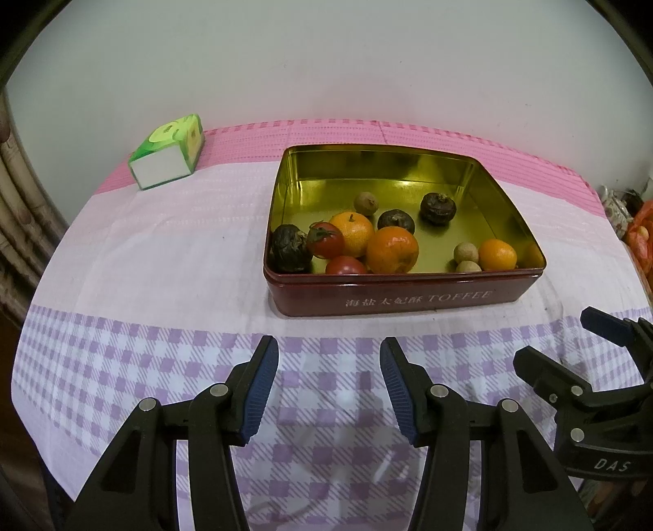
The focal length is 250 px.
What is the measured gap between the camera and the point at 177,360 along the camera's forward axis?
165 millimetres

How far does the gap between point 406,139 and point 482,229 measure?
0.733 ft

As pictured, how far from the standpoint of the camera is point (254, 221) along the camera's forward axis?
24.9 centimetres

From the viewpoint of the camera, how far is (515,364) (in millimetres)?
107

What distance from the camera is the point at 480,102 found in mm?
337

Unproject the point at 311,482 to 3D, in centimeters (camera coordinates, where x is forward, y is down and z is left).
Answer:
(12.0, 13.2, 0.9)

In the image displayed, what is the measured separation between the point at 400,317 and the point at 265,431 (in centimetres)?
12.9

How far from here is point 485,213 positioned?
0.250 metres

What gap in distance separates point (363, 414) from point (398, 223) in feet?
0.521

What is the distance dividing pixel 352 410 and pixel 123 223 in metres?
0.361

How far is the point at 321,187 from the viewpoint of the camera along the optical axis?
28.2 centimetres

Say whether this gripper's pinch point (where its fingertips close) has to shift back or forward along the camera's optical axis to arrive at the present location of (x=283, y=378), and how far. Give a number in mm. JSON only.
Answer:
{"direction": "forward", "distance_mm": 30}

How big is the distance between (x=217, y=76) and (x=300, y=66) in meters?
0.155

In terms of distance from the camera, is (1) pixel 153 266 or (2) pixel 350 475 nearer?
(2) pixel 350 475

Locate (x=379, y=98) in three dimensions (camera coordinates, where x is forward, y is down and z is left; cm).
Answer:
(36.7, -32.3, -9.7)

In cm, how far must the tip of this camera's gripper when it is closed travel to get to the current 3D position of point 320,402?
5.4

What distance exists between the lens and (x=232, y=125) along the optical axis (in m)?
0.407

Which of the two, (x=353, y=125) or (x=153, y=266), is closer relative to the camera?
(x=153, y=266)

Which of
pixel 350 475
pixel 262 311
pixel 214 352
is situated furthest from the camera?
pixel 262 311

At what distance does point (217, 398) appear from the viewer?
70mm

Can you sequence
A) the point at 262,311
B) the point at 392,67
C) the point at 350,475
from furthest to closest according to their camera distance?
the point at 392,67, the point at 262,311, the point at 350,475

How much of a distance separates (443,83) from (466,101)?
0.060m

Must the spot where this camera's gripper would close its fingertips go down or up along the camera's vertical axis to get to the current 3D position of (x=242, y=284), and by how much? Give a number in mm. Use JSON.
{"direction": "up", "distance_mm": 27}

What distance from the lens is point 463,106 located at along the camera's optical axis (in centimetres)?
35.2

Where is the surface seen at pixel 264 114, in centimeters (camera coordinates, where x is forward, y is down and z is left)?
(39.4, -30.6, 11.7)

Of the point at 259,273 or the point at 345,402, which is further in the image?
the point at 259,273

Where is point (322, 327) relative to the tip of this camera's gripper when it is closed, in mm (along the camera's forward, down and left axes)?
(54, 4, 3)
